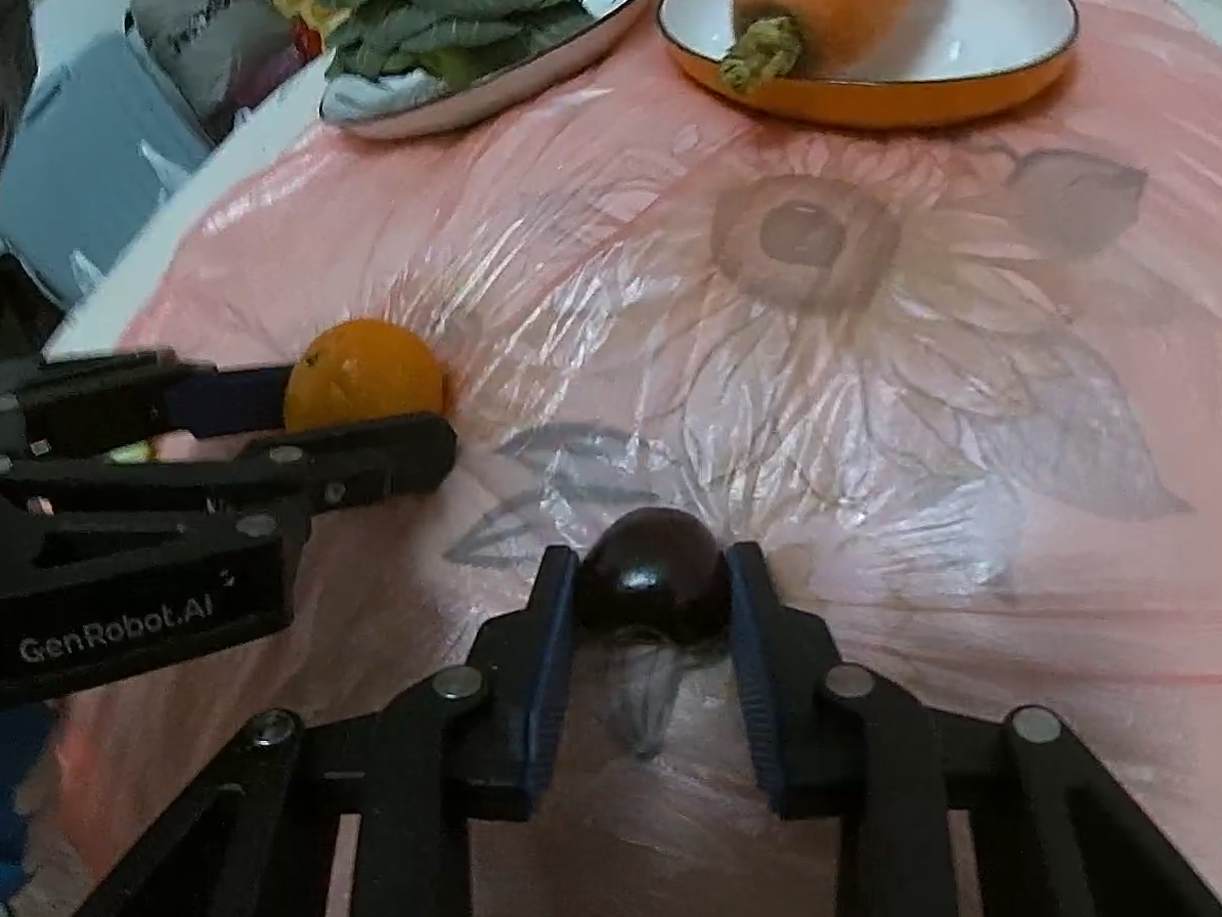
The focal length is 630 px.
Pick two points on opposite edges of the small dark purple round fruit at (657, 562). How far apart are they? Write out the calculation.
Actual size ≈ 2.3 cm
Opposite edges: (648, 629), (666, 507)
Size in the image = sqrt((666 - 648)^2 + (629 - 507)^2) = 123 px
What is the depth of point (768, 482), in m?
0.124
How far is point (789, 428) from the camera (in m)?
0.129
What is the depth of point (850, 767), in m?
0.064
